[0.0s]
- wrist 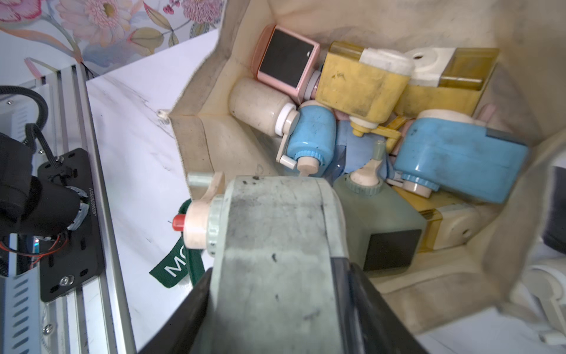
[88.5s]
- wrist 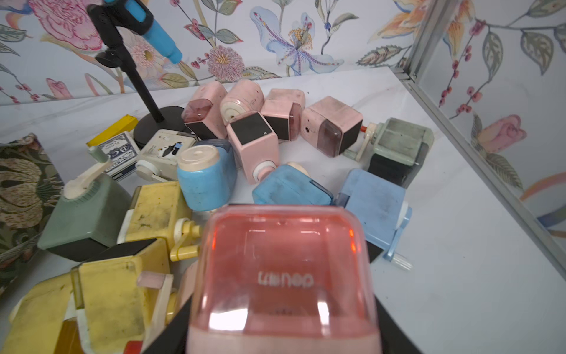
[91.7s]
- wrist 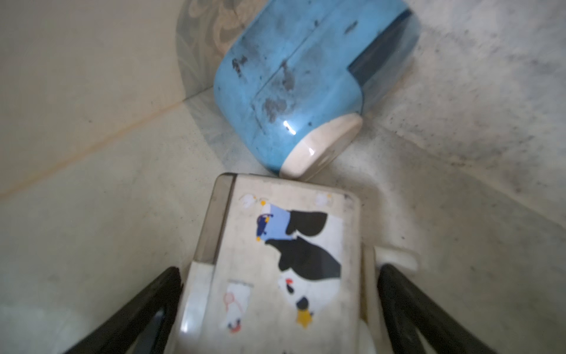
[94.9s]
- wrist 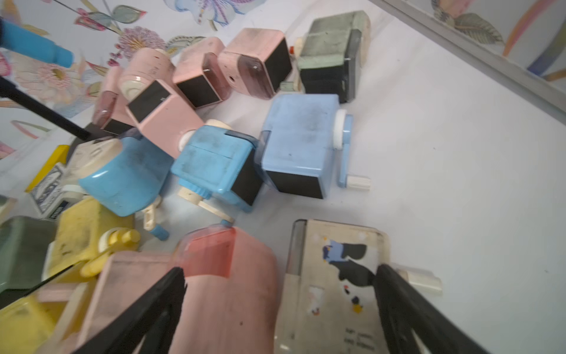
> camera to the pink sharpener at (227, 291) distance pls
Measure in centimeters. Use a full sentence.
As far as I can tell, the pink sharpener at (227, 291) is 11.2 centimeters from the camera.
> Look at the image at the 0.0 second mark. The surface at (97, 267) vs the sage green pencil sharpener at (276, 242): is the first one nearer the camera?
No.
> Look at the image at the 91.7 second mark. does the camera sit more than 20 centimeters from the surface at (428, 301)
No.
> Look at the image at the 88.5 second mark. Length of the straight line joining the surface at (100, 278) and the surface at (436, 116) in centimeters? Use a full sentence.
Measured point to point, the surface at (100, 278) and the surface at (436, 116) are 57.5 centimeters apart.
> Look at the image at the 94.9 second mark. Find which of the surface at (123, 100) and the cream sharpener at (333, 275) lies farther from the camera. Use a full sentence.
From the camera's viewpoint, the farther of the surface at (123, 100) and the cream sharpener at (333, 275) is the surface at (123, 100).
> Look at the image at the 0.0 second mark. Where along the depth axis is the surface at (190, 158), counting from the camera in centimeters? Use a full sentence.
In camera coordinates, the surface at (190, 158) has a depth of 16.2 centimeters.
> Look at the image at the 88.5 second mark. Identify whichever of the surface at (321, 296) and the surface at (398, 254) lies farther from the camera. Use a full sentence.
Between the surface at (321, 296) and the surface at (398, 254), the greater distance from the camera belongs to the surface at (398, 254).
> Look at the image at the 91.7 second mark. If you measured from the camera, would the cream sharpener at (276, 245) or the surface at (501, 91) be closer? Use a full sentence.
Looking at the cream sharpener at (276, 245) and the surface at (501, 91), the camera sits closer to the cream sharpener at (276, 245).
